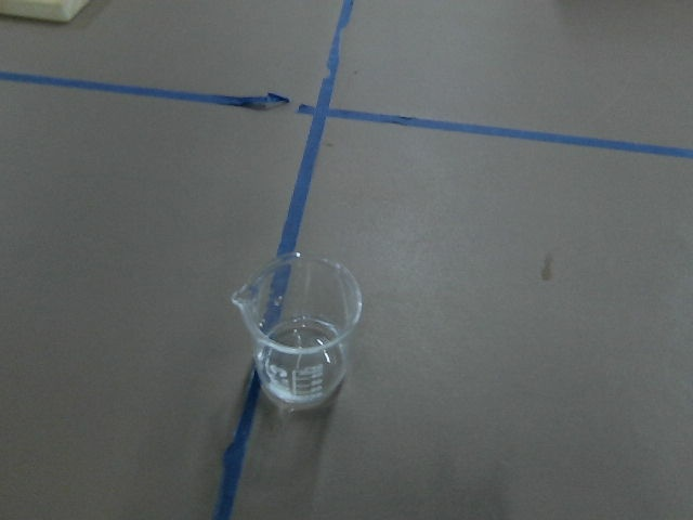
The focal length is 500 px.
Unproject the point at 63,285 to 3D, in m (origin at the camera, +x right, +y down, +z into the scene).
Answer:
(-0.156, 0.015, 0.274)

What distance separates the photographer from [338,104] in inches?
15.31

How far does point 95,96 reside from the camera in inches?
14.82

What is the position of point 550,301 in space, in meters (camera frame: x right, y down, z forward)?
(0.116, 0.025, 0.288)

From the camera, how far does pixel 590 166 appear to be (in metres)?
0.362

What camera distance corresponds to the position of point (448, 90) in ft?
1.342

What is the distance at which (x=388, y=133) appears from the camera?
0.371 meters

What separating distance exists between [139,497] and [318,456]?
0.078m

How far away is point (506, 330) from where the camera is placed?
0.899ft

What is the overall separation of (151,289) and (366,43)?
297 millimetres

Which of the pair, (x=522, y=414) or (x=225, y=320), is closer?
(x=522, y=414)

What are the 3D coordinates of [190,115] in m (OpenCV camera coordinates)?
(-0.116, -0.105, 0.370)

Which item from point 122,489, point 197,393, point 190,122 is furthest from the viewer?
point 190,122

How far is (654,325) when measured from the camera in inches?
11.10

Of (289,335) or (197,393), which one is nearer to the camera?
(197,393)

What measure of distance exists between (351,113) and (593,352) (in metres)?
0.236

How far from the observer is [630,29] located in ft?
1.614

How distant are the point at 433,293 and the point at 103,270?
0.187 m

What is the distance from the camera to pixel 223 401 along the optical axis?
0.240 metres

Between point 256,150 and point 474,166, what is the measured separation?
0.154 m

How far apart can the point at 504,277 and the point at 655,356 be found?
8.9 cm

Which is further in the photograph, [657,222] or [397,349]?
[657,222]

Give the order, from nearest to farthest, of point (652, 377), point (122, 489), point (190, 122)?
point (122, 489) < point (652, 377) < point (190, 122)
